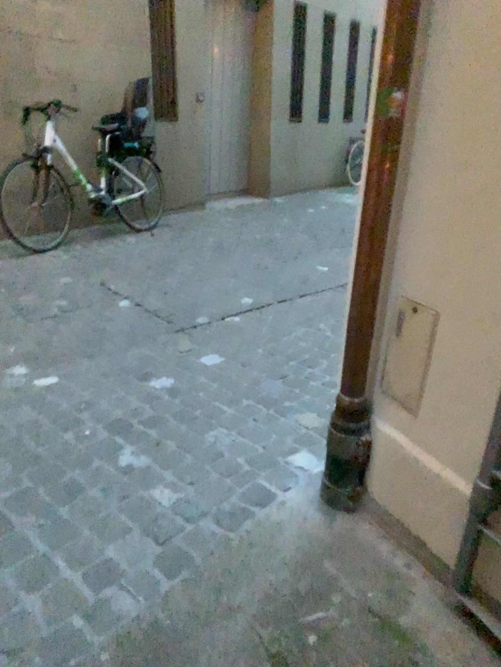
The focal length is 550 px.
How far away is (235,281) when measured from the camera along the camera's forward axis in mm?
3834

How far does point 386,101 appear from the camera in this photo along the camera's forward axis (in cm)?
125

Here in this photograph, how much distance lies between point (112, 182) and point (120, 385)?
114 inches

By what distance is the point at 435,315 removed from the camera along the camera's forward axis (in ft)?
4.44

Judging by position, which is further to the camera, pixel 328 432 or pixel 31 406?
pixel 31 406

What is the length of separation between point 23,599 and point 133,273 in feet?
8.84

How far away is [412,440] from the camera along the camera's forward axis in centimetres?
148

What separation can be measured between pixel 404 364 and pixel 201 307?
199 centimetres

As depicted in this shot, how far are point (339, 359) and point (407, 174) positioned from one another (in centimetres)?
136

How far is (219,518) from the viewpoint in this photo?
1.59 meters

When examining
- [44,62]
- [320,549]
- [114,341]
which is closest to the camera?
[320,549]

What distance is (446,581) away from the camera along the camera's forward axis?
1396 mm

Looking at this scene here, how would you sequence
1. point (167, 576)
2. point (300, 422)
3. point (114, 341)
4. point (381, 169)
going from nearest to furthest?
point (381, 169)
point (167, 576)
point (300, 422)
point (114, 341)

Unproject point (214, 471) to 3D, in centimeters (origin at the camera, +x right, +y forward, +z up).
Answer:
(-12, 180, -48)

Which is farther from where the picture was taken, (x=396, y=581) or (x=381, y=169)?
(x=396, y=581)

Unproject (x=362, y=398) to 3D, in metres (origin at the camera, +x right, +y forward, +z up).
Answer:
(0.34, 1.63, -0.22)

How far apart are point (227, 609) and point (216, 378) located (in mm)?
1230

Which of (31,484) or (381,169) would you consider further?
(31,484)

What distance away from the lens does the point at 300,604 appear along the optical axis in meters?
1.34

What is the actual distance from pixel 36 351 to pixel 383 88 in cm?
202

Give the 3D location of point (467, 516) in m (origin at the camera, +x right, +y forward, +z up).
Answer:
(0.52, 1.30, -0.45)

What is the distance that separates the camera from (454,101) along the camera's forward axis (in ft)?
3.98

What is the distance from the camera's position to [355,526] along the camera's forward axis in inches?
63.0
